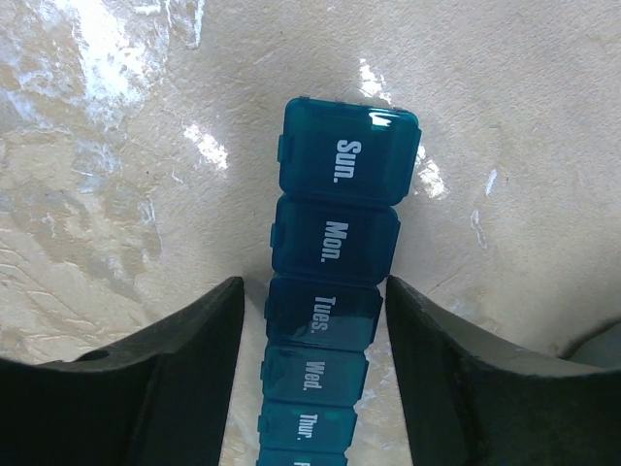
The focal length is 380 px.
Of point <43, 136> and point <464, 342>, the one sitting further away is point <43, 136>.
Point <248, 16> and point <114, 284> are eleven centimetres apart.
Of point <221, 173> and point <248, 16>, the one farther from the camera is point <221, 173>.
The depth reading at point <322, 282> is thirteen centimetres.
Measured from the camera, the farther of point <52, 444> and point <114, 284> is point <114, 284>.
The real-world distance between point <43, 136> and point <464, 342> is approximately fifteen centimetres.
